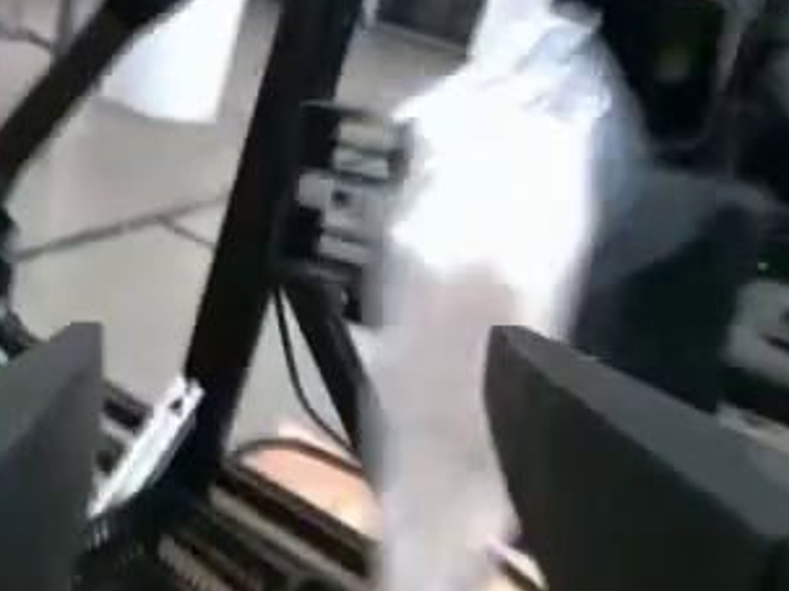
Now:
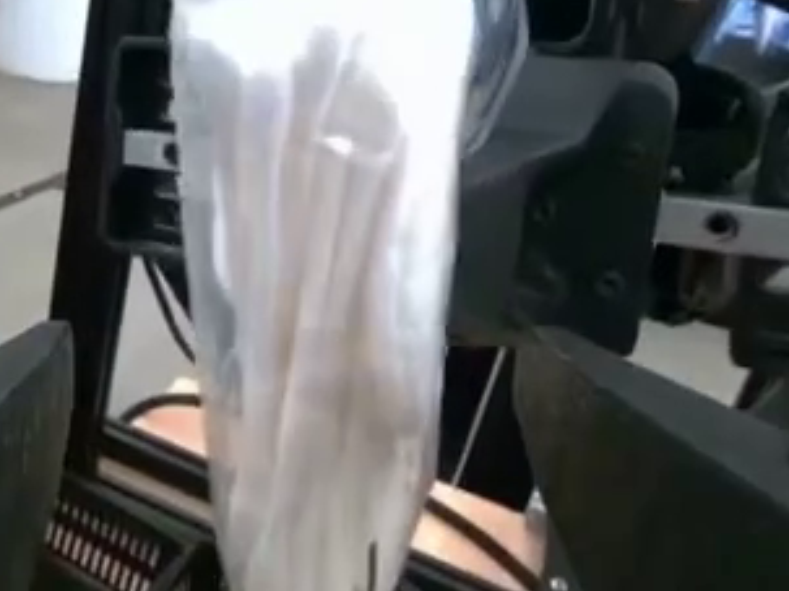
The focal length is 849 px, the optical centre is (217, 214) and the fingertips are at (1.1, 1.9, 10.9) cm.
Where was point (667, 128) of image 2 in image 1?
[753, 245]
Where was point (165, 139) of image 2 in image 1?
[333, 185]
